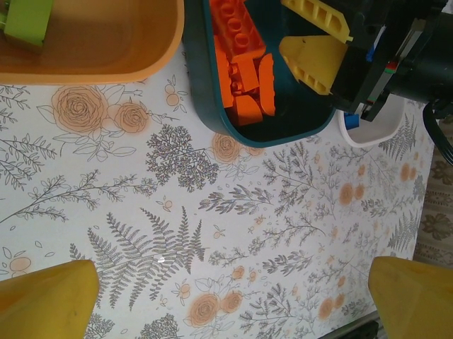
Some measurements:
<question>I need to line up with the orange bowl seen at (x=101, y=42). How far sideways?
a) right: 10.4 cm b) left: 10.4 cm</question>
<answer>b)</answer>
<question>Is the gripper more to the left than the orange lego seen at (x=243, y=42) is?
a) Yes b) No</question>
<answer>a)</answer>
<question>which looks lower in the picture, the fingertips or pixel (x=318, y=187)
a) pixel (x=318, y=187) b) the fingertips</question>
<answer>b)</answer>
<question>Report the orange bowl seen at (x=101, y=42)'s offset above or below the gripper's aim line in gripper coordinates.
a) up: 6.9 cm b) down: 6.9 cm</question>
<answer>a)</answer>
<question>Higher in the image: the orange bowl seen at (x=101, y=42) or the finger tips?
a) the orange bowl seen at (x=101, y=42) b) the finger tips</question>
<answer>a)</answer>
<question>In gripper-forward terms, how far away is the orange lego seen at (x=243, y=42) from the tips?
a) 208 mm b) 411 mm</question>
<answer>a)</answer>
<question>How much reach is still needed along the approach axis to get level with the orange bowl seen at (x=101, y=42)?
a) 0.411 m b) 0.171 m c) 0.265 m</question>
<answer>b)</answer>
